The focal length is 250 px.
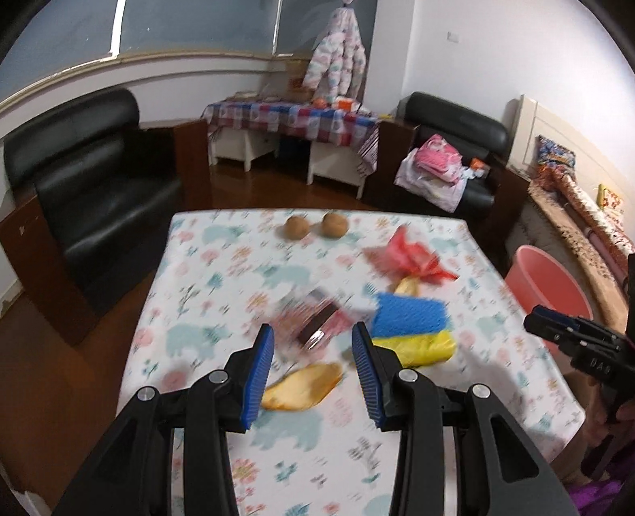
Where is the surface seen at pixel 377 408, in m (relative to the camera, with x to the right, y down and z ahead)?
(0.018, 0.045, 0.063)

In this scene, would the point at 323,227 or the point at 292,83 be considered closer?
the point at 323,227

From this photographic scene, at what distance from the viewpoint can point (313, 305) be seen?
0.710 ft

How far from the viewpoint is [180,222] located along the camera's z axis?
0.332 meters

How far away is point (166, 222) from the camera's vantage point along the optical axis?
813 millimetres

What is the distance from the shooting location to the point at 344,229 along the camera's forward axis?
0.343m

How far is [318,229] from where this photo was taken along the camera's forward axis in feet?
1.197

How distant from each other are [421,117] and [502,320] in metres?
1.660

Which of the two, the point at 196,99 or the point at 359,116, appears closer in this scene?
the point at 359,116

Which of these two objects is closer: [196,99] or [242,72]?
[196,99]

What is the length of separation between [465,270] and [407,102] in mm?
1671

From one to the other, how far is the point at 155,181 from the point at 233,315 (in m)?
0.882

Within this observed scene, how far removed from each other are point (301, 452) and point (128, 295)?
929mm

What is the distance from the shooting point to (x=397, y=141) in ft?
3.901

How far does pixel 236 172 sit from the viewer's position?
5.728ft

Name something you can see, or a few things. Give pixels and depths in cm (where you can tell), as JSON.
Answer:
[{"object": "blue sponge", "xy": [412, 313], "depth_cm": 23.0}, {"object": "red wrapper", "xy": [410, 257], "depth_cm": 30.1}, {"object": "floral tablecloth", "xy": [220, 276], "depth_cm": 27.4}, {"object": "checked side table", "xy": [292, 122], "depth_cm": 136.6}, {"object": "pink bucket", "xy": [544, 288]}, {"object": "clear crumpled packet", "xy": [317, 321]}]

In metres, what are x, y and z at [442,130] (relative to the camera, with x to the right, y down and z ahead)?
(0.868, -0.894, 1.413)

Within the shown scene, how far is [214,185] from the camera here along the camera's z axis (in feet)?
5.124
